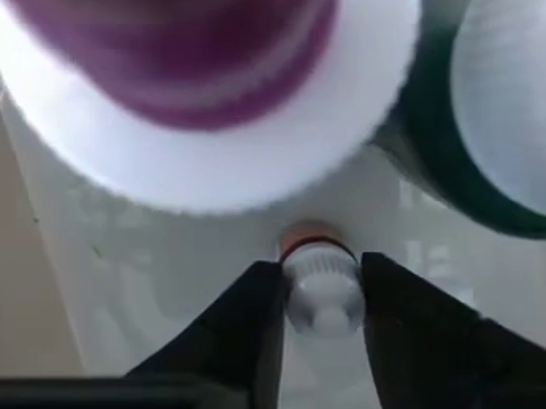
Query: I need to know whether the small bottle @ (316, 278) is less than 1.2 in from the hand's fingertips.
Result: yes
